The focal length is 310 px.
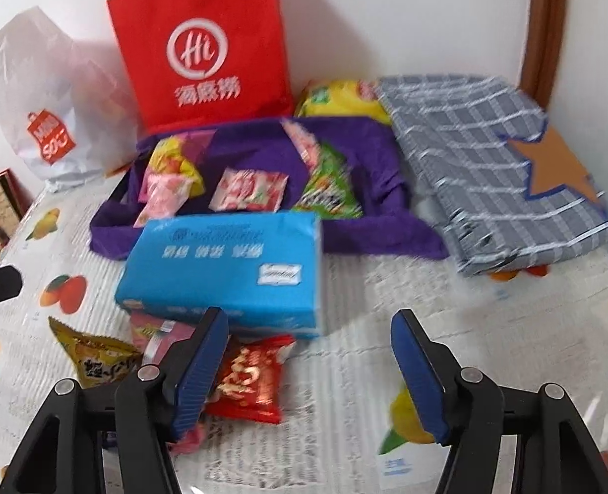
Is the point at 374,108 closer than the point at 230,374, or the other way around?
the point at 230,374

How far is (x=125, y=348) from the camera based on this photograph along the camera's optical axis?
172 millimetres

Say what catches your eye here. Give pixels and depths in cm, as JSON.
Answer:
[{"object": "red packet", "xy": [253, 379], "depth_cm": 18.6}, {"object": "pink packet", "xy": [164, 334], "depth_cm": 18.9}, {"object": "blue tissue pack", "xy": [228, 270], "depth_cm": 20.2}, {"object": "yellow-brown packet", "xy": [99, 354], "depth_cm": 16.0}, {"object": "purple cloth tray", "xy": [377, 165], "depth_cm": 31.7}]

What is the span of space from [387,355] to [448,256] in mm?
112

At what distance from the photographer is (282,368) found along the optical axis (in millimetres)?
213

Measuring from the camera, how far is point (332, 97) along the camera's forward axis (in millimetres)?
405

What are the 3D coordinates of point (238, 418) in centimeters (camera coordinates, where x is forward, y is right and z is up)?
(18.8, -4.6, -12.1)

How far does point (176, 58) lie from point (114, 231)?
24.1cm

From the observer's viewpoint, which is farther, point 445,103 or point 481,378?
point 445,103

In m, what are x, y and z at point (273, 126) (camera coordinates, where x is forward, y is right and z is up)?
(0.393, -0.041, 0.164)

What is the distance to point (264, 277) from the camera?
0.647 ft

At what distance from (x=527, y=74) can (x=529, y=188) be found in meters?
0.327

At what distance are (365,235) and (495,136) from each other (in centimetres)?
26.7

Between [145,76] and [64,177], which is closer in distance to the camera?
[145,76]

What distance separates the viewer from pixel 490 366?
0.625ft

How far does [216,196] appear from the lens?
1.030 feet

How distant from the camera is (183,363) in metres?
0.079

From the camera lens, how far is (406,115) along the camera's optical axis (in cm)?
32.6
